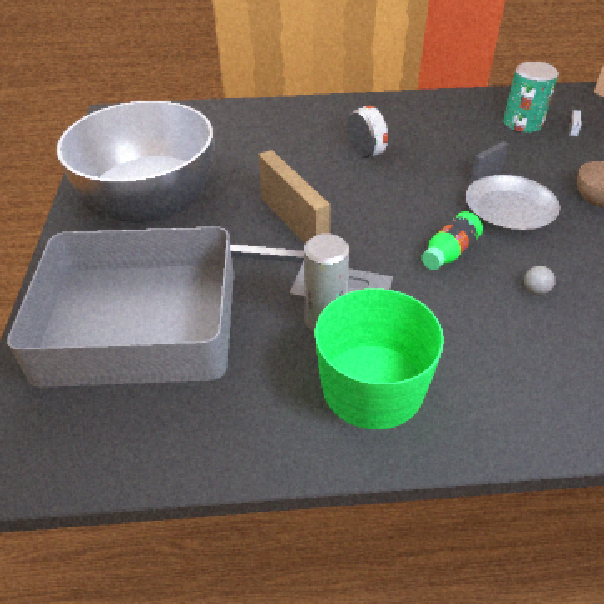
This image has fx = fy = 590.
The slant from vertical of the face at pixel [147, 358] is 0°.
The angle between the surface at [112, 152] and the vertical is 24°.
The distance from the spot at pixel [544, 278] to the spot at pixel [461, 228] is 5.3 in.
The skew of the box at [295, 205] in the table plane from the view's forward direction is 30°.
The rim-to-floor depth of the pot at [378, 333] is 3.7 in.
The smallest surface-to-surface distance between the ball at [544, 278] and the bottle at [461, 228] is 3.6 in.
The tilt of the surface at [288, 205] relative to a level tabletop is 90°.
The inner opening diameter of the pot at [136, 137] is 9.1 in.
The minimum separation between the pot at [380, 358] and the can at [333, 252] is 0.8 in.
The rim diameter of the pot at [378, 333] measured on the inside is 5.3 in.
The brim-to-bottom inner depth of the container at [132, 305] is 2.7 in.
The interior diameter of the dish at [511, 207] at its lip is 5.5 in.
